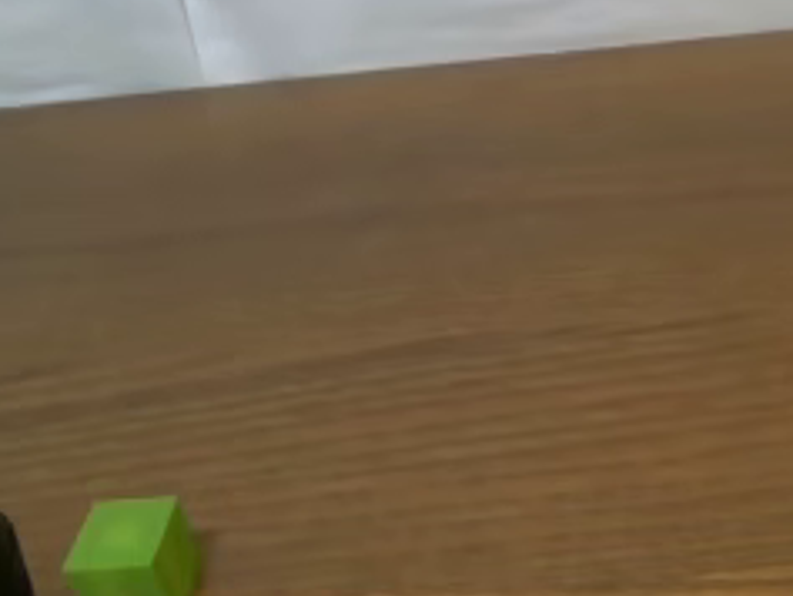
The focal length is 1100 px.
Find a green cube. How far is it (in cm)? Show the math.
Pixel: (135, 550)
Edges: (65, 562), (199, 562)
Span in pixels = 199 − 65 = 134 px
Physical span ≈ 3.7 cm
Distance from the camera = focal length × physical span / span in pixels = 1100 × 3.7 / 134 = 30.4 cm
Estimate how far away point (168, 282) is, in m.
0.479
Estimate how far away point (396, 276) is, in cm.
46.4
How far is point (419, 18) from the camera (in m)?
0.637
